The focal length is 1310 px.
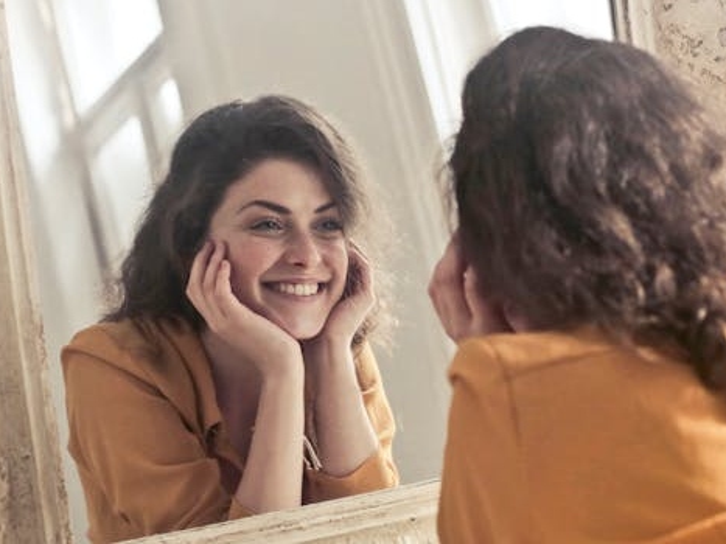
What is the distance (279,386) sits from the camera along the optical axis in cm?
129

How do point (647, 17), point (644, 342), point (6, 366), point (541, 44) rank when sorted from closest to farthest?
point (644, 342), point (541, 44), point (6, 366), point (647, 17)

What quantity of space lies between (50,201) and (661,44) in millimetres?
745

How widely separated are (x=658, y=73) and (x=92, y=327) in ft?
1.94

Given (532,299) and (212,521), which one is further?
(212,521)

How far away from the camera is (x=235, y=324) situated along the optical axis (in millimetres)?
1287

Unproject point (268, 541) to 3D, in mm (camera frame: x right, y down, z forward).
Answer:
(-90, 256, 1247)

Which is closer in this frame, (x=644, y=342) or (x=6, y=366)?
(x=644, y=342)

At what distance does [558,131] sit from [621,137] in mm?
49

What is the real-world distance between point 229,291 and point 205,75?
0.22 m

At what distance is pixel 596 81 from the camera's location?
100 cm

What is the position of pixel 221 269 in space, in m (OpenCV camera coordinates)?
(-0.14, 0.00, 1.29)

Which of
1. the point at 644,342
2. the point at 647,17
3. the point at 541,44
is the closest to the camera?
the point at 644,342

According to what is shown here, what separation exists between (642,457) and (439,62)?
2.20 feet

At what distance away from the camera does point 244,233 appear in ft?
4.27

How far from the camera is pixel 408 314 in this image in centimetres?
137

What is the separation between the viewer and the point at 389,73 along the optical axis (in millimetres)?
1398

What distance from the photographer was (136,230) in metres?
1.29

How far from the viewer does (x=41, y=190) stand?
1282 millimetres

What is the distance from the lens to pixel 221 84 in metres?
1.33

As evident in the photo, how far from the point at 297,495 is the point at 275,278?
0.70ft

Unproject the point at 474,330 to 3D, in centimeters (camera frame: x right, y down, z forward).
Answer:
(9, 5, 106)

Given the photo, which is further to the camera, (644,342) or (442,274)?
(442,274)
